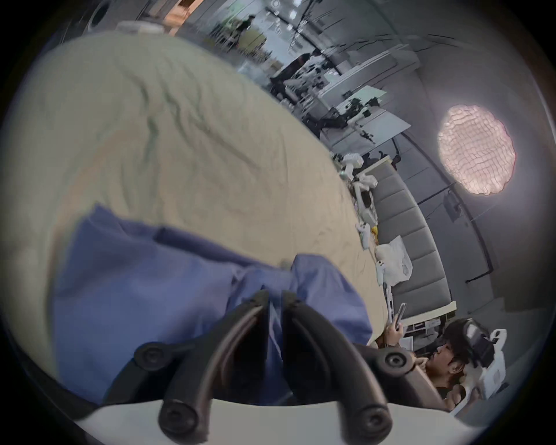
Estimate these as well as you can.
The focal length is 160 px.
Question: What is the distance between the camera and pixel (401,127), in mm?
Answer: 1972 mm or so.

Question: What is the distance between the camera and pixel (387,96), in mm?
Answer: 4551 mm or so.

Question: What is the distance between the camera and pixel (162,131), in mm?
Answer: 172 mm or so.

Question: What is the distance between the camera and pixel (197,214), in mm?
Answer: 172 mm or so.

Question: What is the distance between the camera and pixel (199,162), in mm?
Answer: 204 mm or so.

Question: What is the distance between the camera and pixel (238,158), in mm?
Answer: 271 mm or so.

